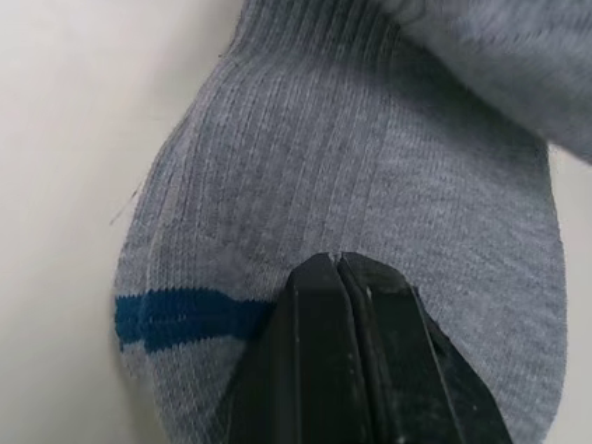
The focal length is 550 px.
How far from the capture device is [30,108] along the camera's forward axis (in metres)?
0.129

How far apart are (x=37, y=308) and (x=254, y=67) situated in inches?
2.48

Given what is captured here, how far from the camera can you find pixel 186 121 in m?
0.104

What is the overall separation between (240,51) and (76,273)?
55 millimetres

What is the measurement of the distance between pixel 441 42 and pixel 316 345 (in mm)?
66

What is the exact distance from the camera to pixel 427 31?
0.338ft

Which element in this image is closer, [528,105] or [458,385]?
[458,385]

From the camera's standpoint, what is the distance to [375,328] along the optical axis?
0.068 metres

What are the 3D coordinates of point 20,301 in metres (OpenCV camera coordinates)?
(-0.053, 0.015, 0.105)

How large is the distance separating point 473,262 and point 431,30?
0.144 feet

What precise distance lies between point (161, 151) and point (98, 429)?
0.050 m

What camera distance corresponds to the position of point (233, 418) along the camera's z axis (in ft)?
0.208

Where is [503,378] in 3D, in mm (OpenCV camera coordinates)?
(36, 27, 95)

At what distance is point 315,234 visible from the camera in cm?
9.8

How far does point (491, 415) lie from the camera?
62 mm

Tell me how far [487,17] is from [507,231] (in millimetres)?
41

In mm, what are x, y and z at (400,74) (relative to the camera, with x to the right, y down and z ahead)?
(22, -31, 118)

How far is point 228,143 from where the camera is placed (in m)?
0.100

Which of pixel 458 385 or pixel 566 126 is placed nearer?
pixel 458 385

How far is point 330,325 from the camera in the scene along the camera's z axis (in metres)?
0.068
